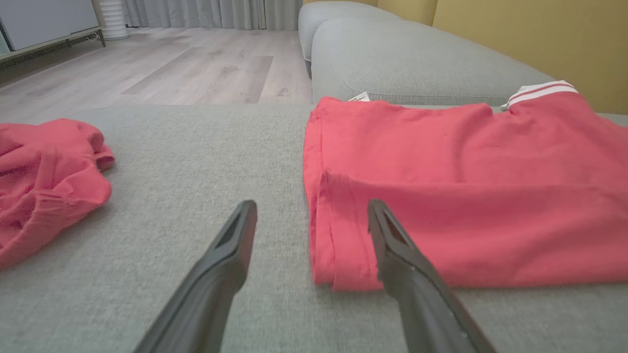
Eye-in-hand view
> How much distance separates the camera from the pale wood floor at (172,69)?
approx. 71.9 inches
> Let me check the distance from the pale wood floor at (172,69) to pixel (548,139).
approx. 80.3 inches
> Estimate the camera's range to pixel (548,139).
approx. 10.8 inches
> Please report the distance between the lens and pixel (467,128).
approx. 11.1 inches
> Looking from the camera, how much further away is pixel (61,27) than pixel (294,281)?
approx. 68.4 inches
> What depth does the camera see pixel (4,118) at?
approx. 46.1 inches
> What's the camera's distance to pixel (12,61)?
approx. 71.0 inches
